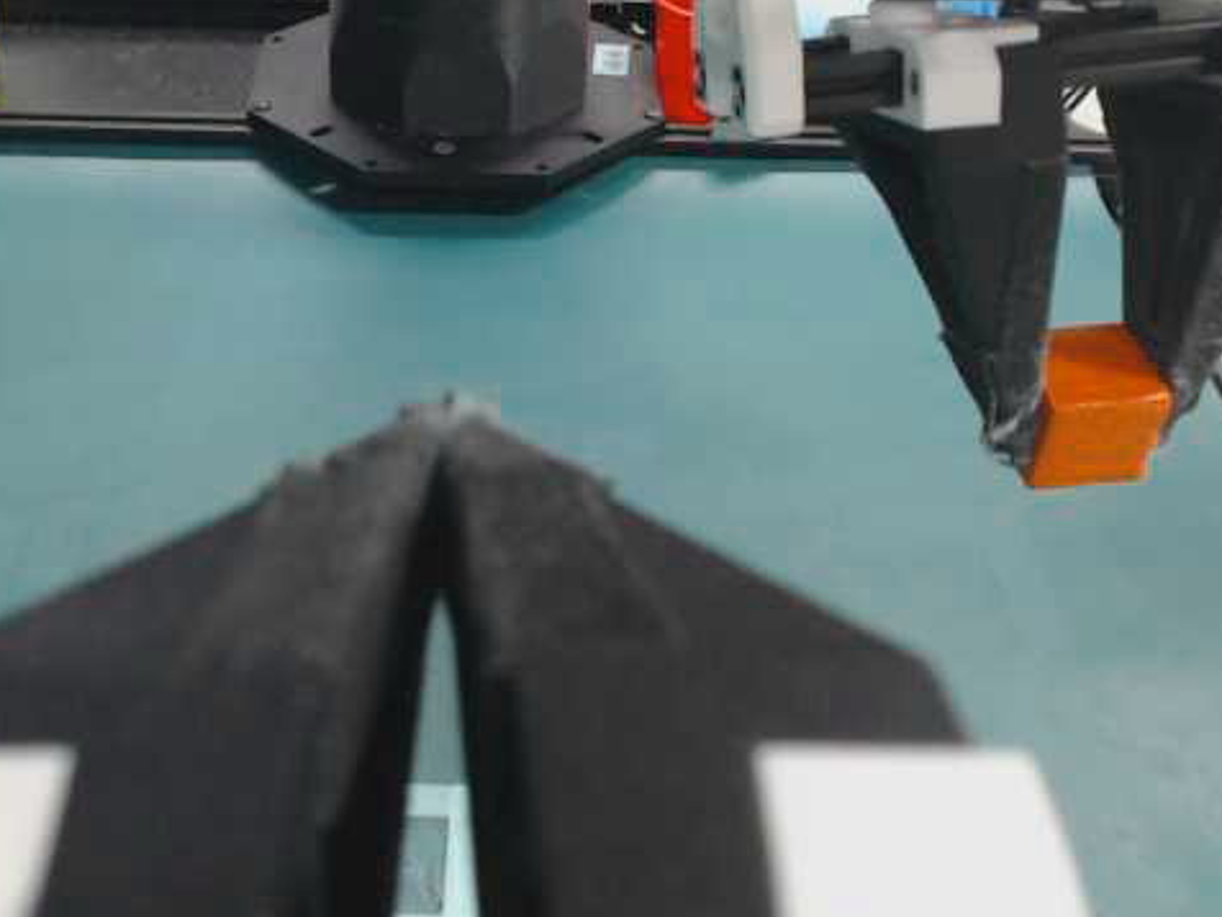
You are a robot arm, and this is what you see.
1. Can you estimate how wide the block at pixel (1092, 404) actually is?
Roughly 2.6 centimetres
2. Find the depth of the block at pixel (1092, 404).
Roughly 31.7 centimetres
